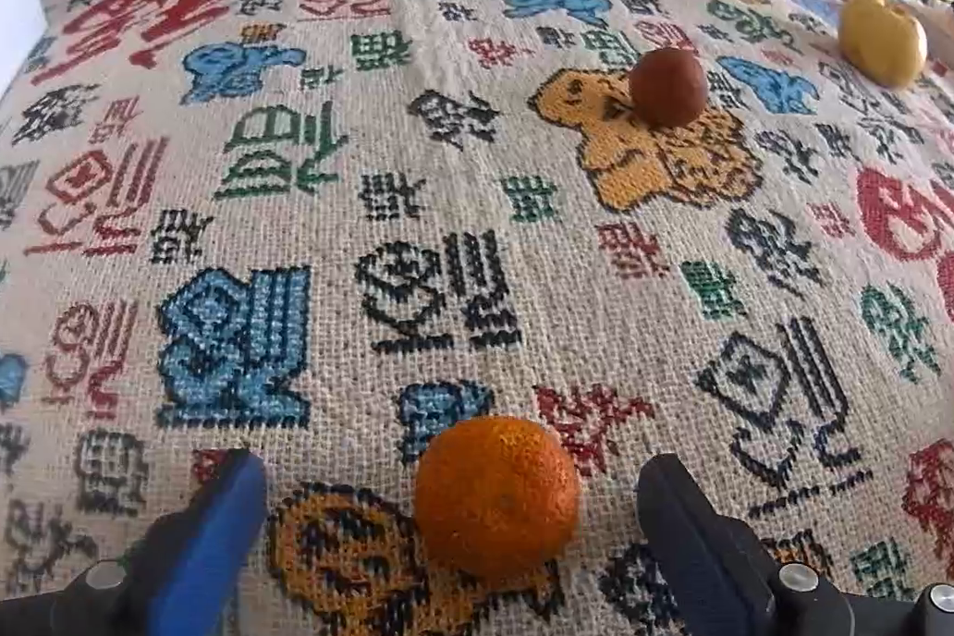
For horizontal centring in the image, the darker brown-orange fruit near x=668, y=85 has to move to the left.
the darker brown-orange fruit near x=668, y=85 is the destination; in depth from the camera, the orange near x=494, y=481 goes farther
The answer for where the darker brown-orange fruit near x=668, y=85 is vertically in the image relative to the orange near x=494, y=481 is up.
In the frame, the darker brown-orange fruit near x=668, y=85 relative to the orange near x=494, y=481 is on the right.
